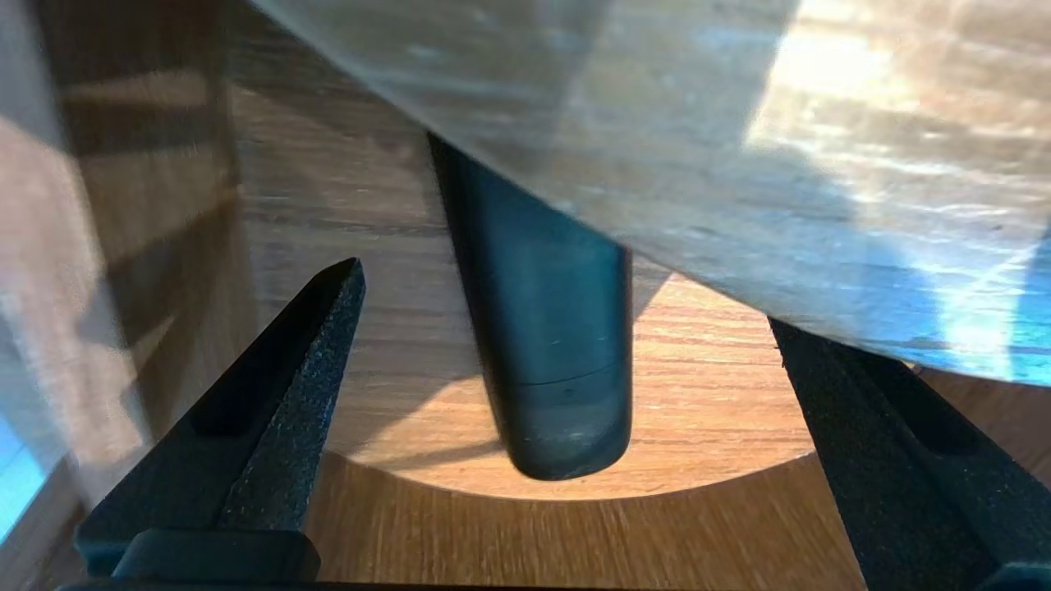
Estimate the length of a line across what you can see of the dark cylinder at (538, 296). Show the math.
True span ≈ 4.6 cm
Endpoints: (469, 313), (631, 274)
Span in pixels = √((631 − 469)² + (313 − 274)²) = 167 px
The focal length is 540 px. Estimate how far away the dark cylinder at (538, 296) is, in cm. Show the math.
Distance = focal length × true span ÷ span in pixels = 540 × 4.6 ÷ 167 = 14.9 cm
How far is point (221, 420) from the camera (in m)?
0.08
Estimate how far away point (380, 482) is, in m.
0.20
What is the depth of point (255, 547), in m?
0.06
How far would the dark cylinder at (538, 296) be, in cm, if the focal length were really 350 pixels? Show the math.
Distance = focal length × true span ÷ span in pixels = 350 × 4.6 ÷ 167 = 9.6 cm
